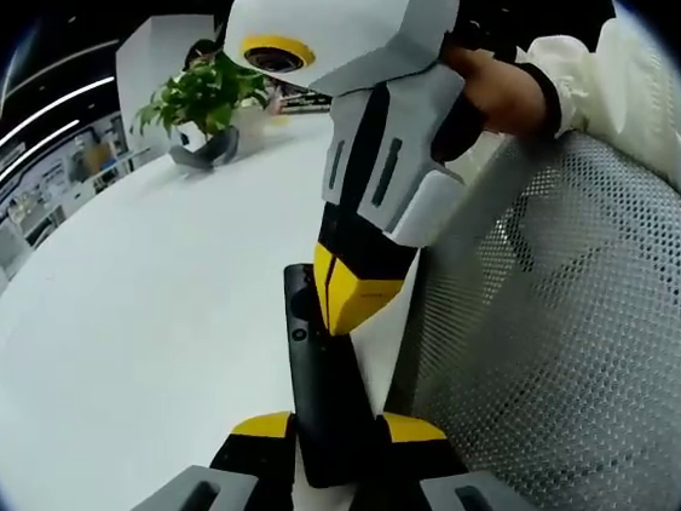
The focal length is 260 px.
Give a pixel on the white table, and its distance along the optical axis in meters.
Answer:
(159, 327), 0.169 meters

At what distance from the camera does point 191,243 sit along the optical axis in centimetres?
26.6

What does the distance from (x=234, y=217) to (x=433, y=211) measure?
0.287 m

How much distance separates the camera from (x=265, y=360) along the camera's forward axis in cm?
15.0

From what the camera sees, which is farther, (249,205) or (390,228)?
(249,205)

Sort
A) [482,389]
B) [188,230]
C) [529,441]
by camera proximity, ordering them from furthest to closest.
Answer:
[188,230]
[482,389]
[529,441]

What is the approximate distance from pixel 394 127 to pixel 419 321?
13.8 cm

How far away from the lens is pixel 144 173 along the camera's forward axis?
665 millimetres

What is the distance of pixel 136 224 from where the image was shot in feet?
1.097

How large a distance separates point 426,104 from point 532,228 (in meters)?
0.109

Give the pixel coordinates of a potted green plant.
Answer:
[201,95]

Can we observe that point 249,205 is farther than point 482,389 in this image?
Yes

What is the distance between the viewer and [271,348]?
6.17 inches

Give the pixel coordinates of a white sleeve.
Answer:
(624, 90)

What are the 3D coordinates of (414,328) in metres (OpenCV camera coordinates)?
(0.053, 0.051, 0.171)

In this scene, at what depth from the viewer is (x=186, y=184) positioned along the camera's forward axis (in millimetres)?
455

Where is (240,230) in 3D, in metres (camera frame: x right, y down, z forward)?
(-0.116, -0.031, 0.280)

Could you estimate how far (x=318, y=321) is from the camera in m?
0.131

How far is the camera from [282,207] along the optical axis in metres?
0.319

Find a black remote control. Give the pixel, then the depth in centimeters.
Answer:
[313, 374], 10.9 centimeters

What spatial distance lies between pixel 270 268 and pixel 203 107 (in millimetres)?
541
